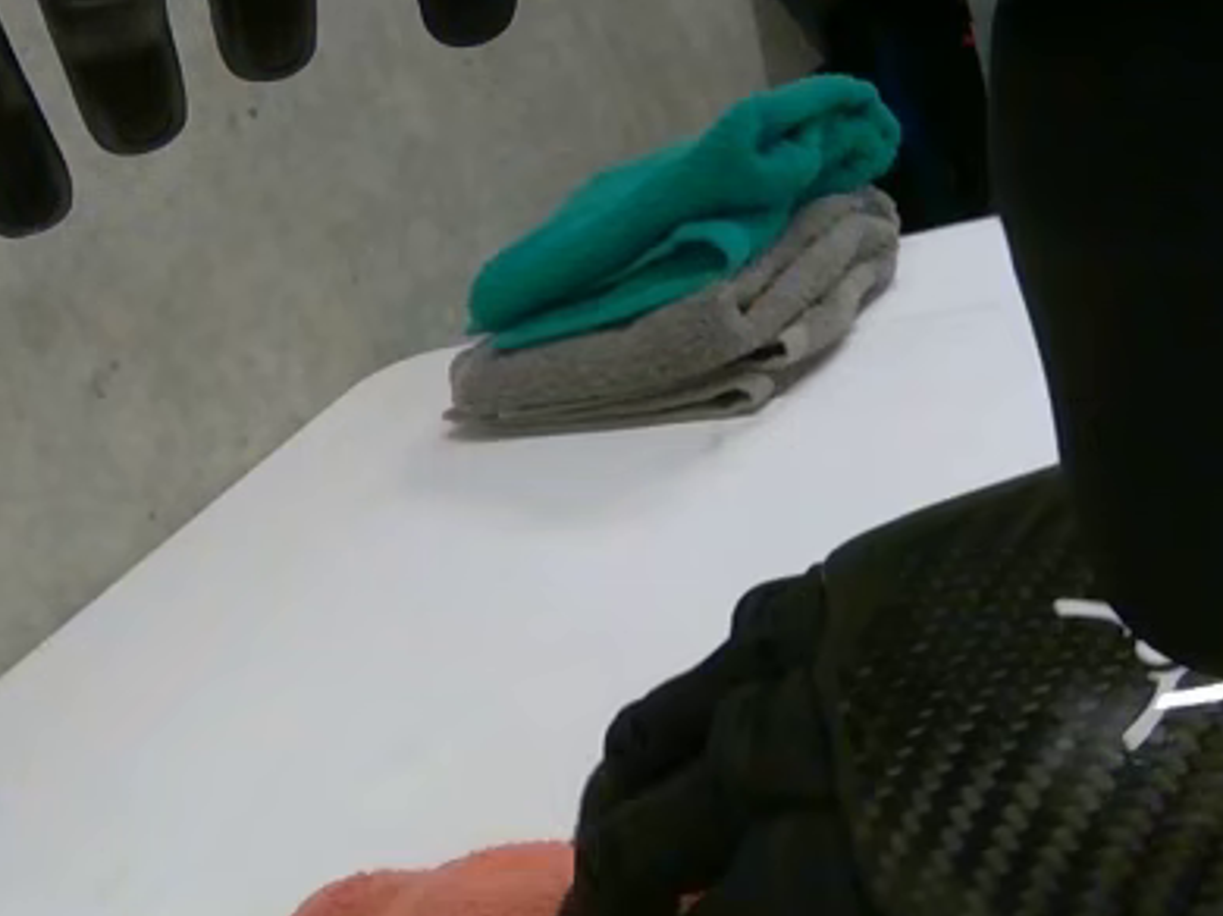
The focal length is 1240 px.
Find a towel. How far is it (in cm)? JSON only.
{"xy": [675, 218], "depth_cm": 56.8}
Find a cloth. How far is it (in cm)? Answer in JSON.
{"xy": [788, 308], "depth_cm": 56.9}
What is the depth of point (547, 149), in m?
1.192
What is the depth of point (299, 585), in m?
0.620
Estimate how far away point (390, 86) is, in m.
1.014
